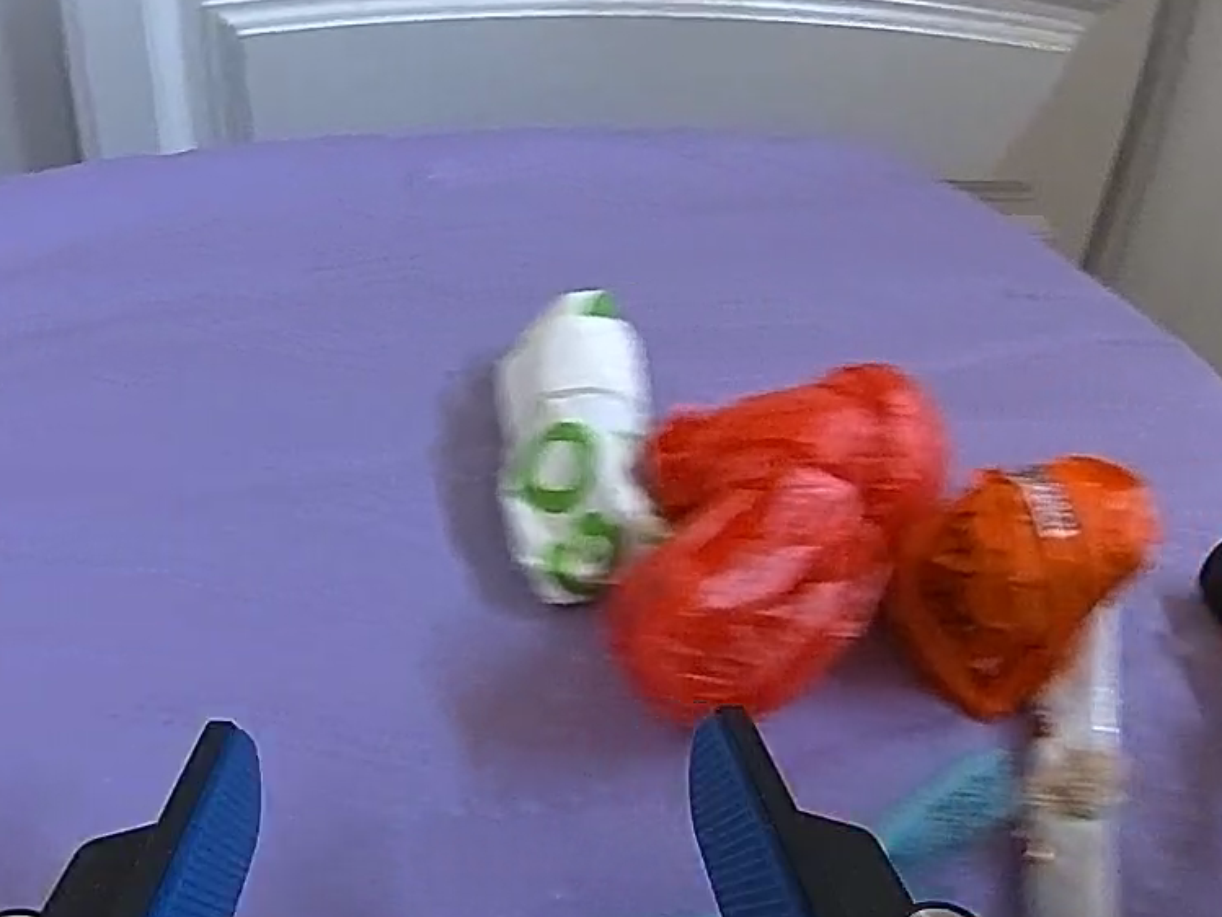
[request] What width must the gripper clear to close on the white-and-green wrapper? Roughly is fine. Don't use digits.
[reply] thirty-two millimetres
[request] how far away is the white-and-green wrapper from the camera in this shot
Roughly is fine. Don't use digits.
[reply] two hundred millimetres
